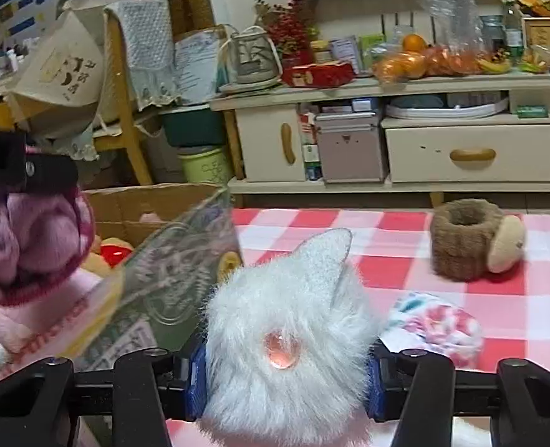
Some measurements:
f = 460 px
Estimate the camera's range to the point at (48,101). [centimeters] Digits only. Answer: 141.0
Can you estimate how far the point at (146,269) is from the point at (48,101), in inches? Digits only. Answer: 53.7
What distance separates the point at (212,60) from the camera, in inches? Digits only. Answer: 65.4
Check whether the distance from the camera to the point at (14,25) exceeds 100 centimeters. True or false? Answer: true
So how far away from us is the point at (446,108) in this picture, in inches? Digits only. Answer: 49.5
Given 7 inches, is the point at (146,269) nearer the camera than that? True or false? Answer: false
